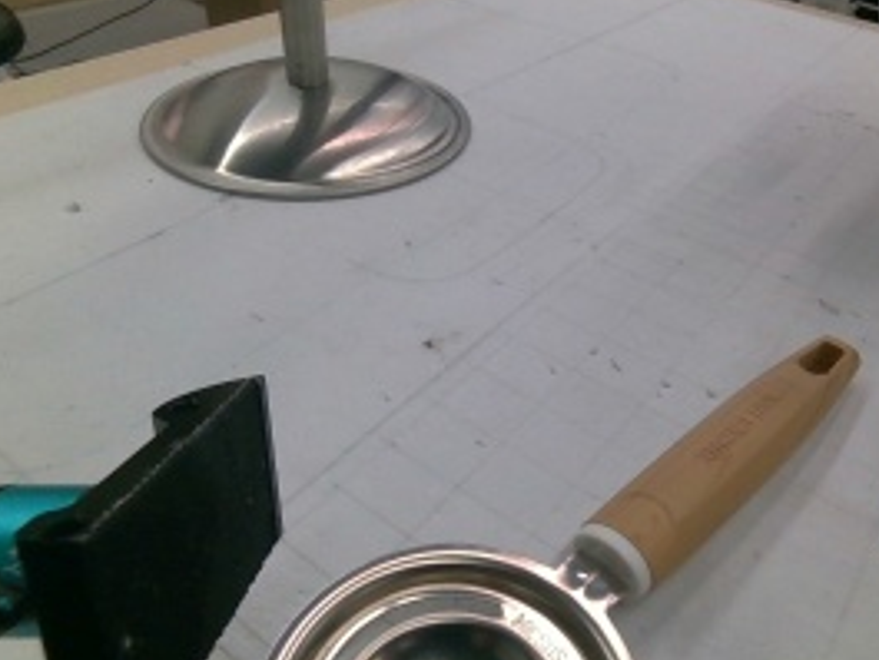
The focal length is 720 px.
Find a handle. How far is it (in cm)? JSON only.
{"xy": [684, 495], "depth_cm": 16.5}
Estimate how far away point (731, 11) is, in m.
0.533
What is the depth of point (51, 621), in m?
0.060
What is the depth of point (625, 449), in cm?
20.0
